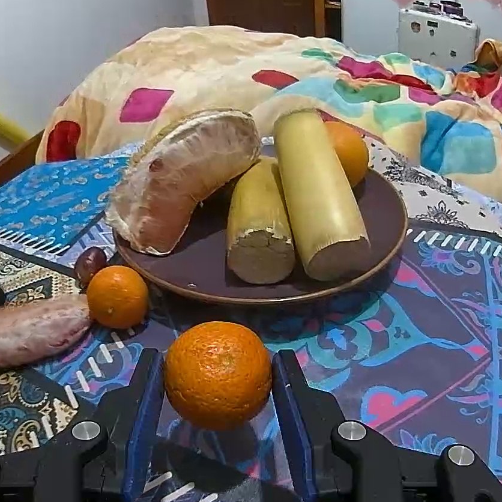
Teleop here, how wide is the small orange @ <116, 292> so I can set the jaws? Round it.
3 cm.

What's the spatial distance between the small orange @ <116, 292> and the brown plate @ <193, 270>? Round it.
5 cm.

